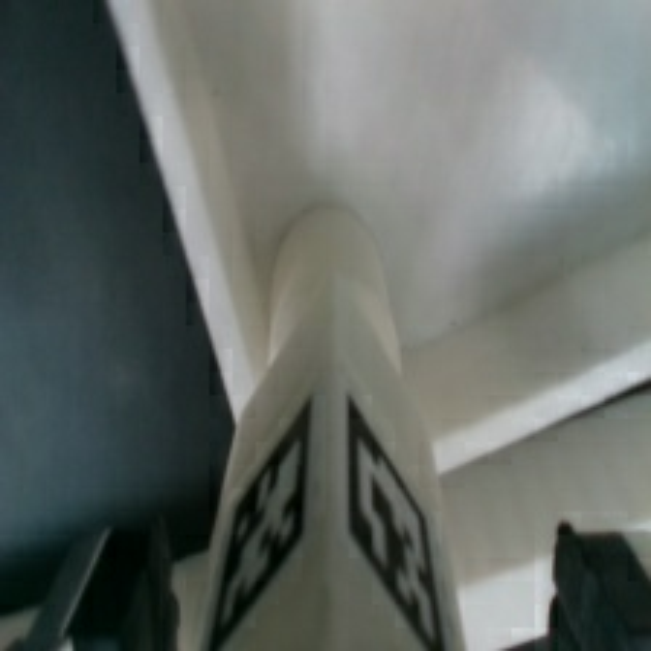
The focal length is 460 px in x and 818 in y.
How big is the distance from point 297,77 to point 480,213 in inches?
2.31

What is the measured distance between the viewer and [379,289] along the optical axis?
123mm

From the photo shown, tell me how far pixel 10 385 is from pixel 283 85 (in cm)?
9.9

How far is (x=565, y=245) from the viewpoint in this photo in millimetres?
142

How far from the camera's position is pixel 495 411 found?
131 millimetres

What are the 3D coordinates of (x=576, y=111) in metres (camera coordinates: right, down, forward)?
(0.070, -0.033, 0.130)

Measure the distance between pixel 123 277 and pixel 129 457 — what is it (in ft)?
0.125

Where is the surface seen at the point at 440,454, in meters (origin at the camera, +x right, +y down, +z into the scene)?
(0.031, 0.021, 0.130)

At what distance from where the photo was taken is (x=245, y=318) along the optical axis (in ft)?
0.386

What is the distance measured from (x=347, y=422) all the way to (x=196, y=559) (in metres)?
0.114

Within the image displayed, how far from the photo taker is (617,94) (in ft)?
0.426

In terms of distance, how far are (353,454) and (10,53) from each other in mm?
105

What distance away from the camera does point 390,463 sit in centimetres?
7.7

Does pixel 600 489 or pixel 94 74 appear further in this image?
pixel 600 489

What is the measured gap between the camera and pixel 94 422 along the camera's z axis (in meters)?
0.147

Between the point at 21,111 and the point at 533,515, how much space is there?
158 mm

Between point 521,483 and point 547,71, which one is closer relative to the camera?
point 547,71

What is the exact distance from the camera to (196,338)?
14.1cm

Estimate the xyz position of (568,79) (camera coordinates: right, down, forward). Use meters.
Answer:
(0.066, -0.037, 0.128)

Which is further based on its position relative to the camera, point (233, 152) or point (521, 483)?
point (521, 483)

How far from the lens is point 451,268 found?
141 millimetres
